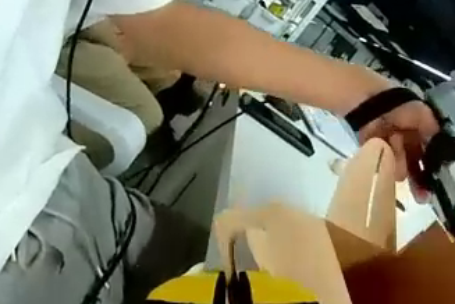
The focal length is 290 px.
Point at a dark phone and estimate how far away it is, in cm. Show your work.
Location: (251, 106)
Edge pixels: (241, 99), (313, 149)
Size in the image = √((313 − 241)² + (149 − 99)²) = 88 px
True size ≈ 16.8 cm
Depth = focal length × true size ÷ size in the image = 290 × 16.8 ÷ 88 = 55.4 cm
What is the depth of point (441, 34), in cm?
344.8
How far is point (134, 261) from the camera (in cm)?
27.0
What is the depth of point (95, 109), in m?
0.374
